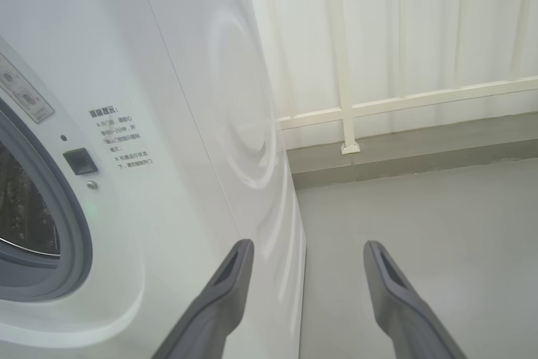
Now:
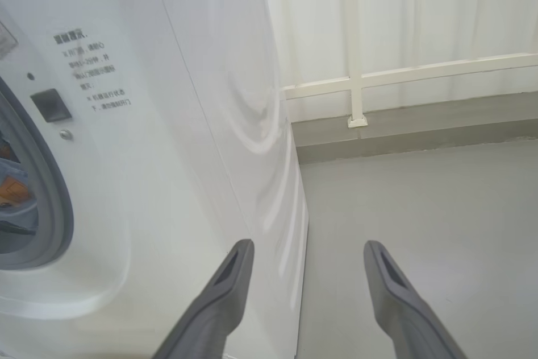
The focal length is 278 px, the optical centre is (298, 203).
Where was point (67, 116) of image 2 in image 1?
[94, 170]
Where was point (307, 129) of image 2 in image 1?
[302, 156]
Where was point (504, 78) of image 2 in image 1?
[487, 103]
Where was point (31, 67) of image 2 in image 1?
[65, 131]
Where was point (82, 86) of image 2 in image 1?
[111, 149]
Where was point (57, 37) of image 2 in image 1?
[92, 111]
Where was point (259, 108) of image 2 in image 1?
[258, 147]
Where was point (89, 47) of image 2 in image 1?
[119, 120]
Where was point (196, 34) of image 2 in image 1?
[203, 97]
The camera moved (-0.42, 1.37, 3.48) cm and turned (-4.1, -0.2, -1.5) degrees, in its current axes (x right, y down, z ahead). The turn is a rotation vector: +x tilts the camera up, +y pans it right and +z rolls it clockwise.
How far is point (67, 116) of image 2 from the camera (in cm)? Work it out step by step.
Match in image 1: (94, 170)
Lens distortion: too large to triangulate
Estimated depth ≈ 19.9 cm
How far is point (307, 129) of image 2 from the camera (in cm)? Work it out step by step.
Match in image 1: (302, 156)
Lens distortion: small
With the camera's turn undone = (302, 156) rotated by (4.1, 0.2, 1.5) degrees = (305, 135)
Shift in y = 135 - 129 = 6 px, too small to triangulate
Estimated depth ≈ 102.5 cm
